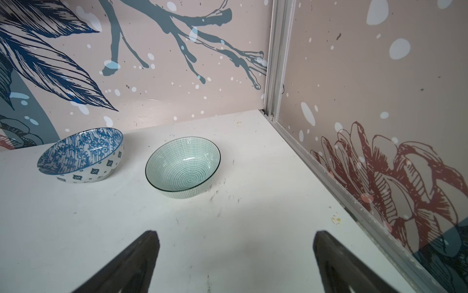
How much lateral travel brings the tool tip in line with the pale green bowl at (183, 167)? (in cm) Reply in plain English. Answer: It's 9.6 centimetres left.
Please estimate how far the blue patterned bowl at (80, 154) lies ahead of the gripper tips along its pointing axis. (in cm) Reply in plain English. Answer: Approximately 21.2 centimetres.
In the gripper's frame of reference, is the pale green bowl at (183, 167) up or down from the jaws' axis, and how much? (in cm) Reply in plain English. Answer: The up/down offset of the pale green bowl at (183, 167) from the tool axis, in the gripper frame, is 8.2 centimetres down.
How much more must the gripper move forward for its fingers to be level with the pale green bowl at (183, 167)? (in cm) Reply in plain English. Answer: That'd be 18.9 centimetres.
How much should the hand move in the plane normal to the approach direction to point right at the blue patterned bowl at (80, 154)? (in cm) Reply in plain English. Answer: It's 30.2 centimetres left and 7.0 centimetres down in the gripper's frame.
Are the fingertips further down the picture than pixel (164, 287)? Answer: No.
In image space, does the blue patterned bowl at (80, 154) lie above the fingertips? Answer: Yes.
